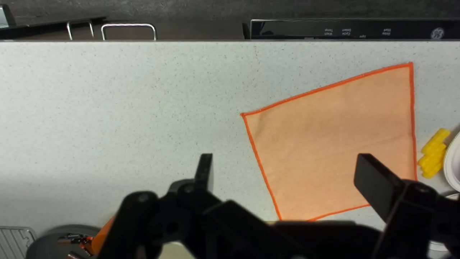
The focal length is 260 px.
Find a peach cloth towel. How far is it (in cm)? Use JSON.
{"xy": [347, 119], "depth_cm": 45.7}
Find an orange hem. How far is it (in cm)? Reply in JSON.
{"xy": [409, 65], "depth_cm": 41.5}
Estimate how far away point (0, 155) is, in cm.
51.8
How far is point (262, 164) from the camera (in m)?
0.505
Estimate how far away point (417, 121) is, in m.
0.456
